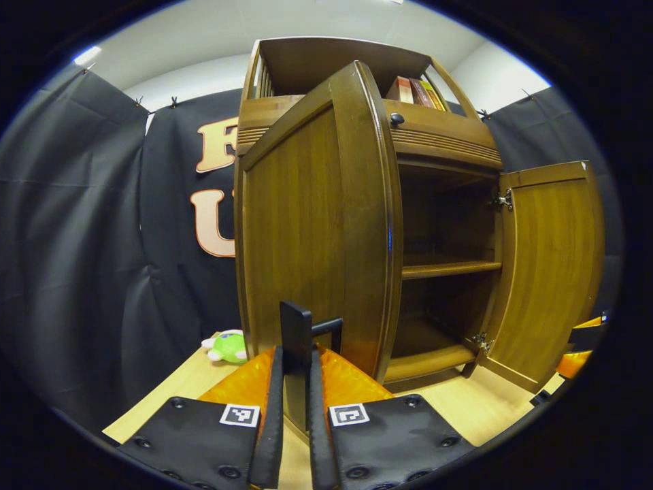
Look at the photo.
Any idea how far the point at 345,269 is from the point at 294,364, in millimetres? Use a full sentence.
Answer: Between the point at 345,269 and the point at 294,364, the distance is 80 mm.
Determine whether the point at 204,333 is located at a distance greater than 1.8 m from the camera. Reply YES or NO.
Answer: NO
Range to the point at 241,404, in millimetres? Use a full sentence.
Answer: The point at 241,404 sits 62 mm from the camera.
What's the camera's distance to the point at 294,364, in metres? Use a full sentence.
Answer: Along the camera's viewing axis, the point at 294,364 is 0.112 m out.
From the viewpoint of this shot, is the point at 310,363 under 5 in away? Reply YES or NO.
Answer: YES
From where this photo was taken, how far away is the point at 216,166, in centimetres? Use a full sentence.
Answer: The point at 216,166 is at a depth of 77.2 cm.
